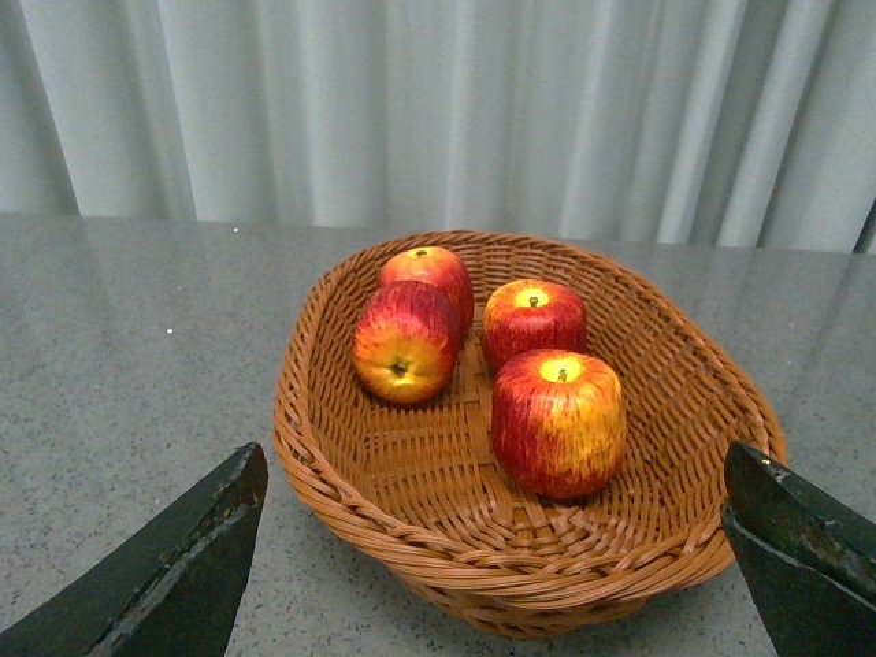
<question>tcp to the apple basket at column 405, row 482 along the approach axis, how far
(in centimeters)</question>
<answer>13 centimeters ahead.</answer>
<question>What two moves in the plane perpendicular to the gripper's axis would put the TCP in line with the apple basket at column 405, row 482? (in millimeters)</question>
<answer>You'd move 25 millimeters to the left and 140 millimeters down.</answer>
